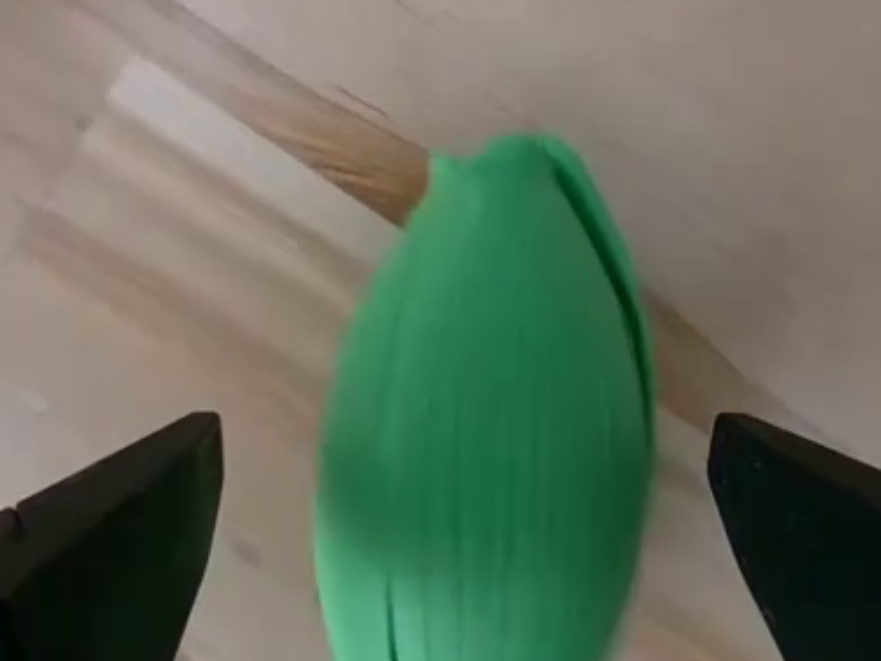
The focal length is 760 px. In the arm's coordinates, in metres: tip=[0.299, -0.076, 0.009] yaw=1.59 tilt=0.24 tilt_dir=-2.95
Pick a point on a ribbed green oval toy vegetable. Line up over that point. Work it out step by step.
Ribbed green oval toy vegetable: pixel (490, 416)
Spot straight below the gripper: (485, 453)
Error right in the picture ≈ 0.000 m
Error up in the picture ≈ 0.007 m
Picture right, in the arm's axes = (cos(yaw), sin(yaw)) = (cos(1.59), sin(1.59)) = (-0.019, 1.000)
Picture up, in the arm's axes = (-sin(yaw), cos(yaw)) = (-1.000, -0.019)
Move = error right × picture right + error up × picture up = 0.000 × (-0.019, 1.000) + 0.007 × (-1.000, -0.019) = (-0.007, 0.000) m
Goal = tip + move = (0.299, -0.076) + (-0.007, 0.000) = (0.292, -0.076) m
Distance to move = √((-0.007)² + 0.000²) = 0.007 m
Lined up before the move (within 0.02 m)? 0.007 < 0.02, so yes
